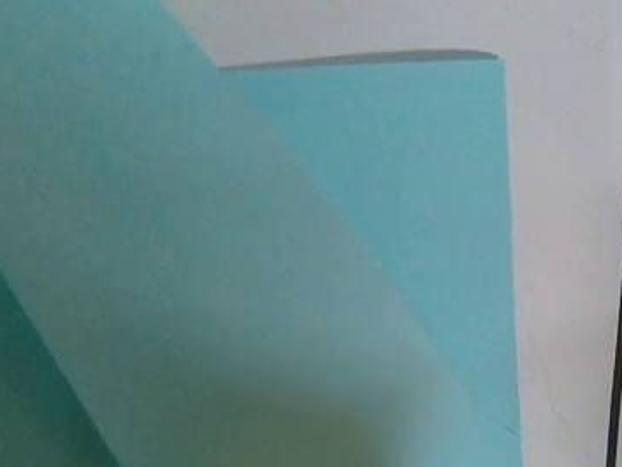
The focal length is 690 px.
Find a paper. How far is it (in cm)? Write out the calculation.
Pixel: (280, 409)
Endpoints: (59, 362), (337, 191)
Apparent size = √((337 - 59)² + (362 - 191)²) = 326 px
Actual size ≈ 3.6 cm
Distance = focal length · actual size / apparent size = 690 · 3.6 / 326 = 7.6 cm
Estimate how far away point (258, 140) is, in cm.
7.3
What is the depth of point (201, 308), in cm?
7.1
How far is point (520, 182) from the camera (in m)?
0.103
